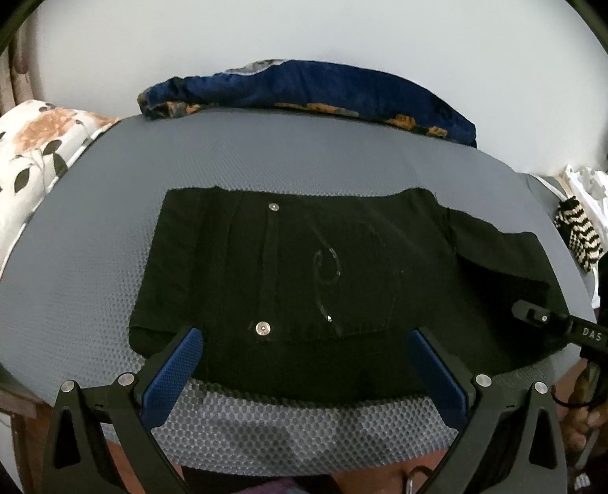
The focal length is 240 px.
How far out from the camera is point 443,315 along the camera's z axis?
193mm

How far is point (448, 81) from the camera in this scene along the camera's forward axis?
1.444 ft

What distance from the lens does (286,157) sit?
335mm

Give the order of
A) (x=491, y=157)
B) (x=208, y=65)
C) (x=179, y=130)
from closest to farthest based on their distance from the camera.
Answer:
(x=179, y=130) < (x=208, y=65) < (x=491, y=157)

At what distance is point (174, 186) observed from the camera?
0.906ft

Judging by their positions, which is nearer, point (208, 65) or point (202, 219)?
point (202, 219)

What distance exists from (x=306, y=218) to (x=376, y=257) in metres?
0.076

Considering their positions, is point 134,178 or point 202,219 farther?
point 134,178

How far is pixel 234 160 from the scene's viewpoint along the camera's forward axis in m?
0.321

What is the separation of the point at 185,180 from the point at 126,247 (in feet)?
0.387

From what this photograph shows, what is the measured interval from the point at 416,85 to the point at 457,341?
21.13 inches

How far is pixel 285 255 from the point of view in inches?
8.18

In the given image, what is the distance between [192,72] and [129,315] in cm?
57.8

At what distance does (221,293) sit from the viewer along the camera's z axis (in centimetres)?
17.3

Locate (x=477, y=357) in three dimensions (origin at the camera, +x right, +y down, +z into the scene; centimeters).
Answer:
(16.2, 10.1, 16.8)

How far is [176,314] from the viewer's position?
0.150m

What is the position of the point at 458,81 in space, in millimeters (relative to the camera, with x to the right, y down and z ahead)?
(402, -439, 435)

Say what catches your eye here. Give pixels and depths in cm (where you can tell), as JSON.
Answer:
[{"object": "white floral pillow", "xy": [34, 146]}, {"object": "grey textured mat", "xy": [104, 225], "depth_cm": 22.6}]
